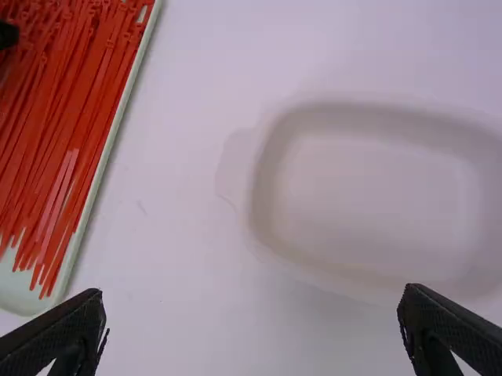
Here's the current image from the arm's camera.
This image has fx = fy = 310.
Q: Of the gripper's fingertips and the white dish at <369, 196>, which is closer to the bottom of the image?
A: the gripper's fingertips
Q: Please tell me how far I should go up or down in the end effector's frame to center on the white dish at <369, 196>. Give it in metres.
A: 0.041 m down
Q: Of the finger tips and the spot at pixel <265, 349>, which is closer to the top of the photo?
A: the finger tips
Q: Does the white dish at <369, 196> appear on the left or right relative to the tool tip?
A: right
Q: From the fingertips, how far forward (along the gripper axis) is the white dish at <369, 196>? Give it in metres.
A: 0.156 m
